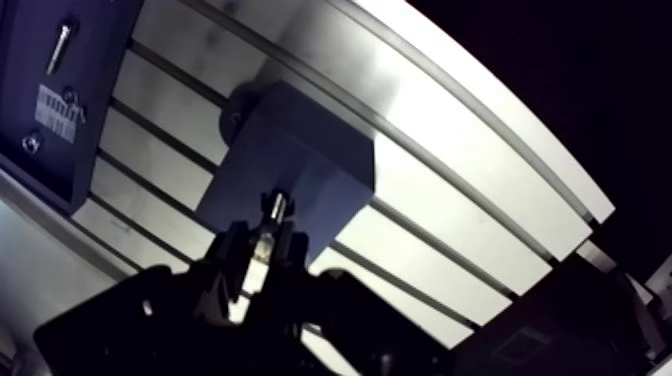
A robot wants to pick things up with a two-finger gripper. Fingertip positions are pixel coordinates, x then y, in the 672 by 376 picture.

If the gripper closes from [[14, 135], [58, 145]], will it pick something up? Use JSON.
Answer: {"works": true}

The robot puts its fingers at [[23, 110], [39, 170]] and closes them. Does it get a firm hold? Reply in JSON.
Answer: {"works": false, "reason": "blocked"}

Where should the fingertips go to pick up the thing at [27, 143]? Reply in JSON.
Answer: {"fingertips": [[22, 133], [49, 148]]}

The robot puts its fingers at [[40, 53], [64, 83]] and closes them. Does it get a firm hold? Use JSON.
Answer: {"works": true}

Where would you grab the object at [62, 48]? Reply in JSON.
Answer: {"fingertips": [[50, 36], [74, 58]]}

